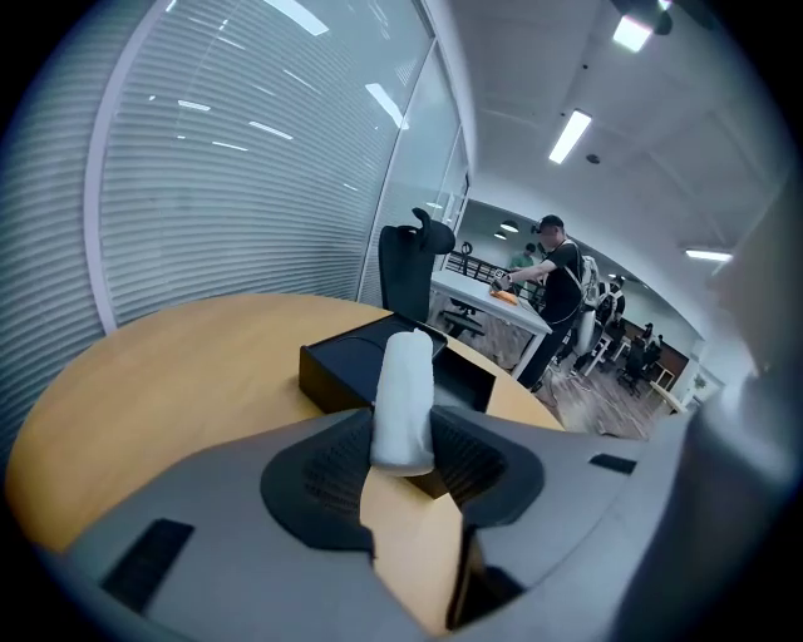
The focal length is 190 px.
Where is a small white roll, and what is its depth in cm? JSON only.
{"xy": [405, 391], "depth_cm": 10.1}
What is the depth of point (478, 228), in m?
4.188
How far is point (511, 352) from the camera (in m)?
2.335
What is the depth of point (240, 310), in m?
0.382
